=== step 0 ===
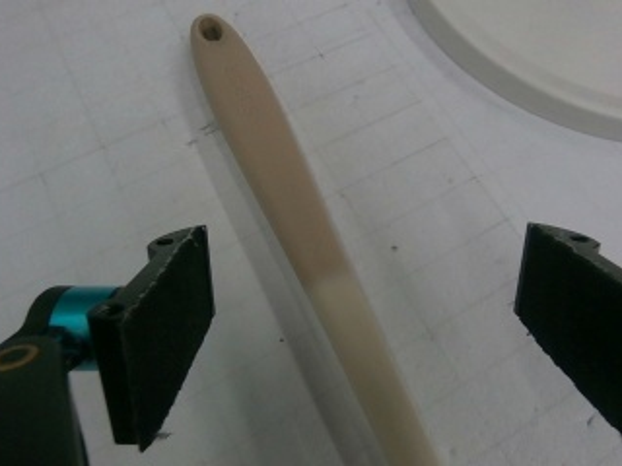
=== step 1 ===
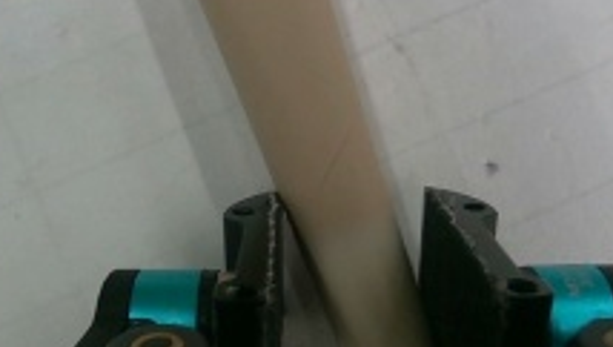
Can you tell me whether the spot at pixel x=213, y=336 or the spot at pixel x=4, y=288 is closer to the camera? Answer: spot at pixel x=213, y=336
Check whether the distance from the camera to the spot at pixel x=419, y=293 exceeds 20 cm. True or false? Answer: false
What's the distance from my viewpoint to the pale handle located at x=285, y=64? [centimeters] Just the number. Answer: 8.8
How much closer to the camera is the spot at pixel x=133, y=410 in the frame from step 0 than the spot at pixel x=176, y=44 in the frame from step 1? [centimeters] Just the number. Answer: 4.8
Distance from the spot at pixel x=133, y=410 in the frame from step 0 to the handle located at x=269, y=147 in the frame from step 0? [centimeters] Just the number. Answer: 9.8
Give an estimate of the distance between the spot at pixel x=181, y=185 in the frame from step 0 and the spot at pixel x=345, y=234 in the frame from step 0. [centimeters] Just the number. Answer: 6.2
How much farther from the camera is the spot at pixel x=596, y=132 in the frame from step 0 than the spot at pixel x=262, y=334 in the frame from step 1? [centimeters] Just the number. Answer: 9.9
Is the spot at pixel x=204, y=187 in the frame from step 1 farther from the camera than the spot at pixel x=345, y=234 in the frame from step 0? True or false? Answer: false
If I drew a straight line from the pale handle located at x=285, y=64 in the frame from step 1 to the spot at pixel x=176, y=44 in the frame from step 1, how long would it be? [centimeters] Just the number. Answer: 3.4
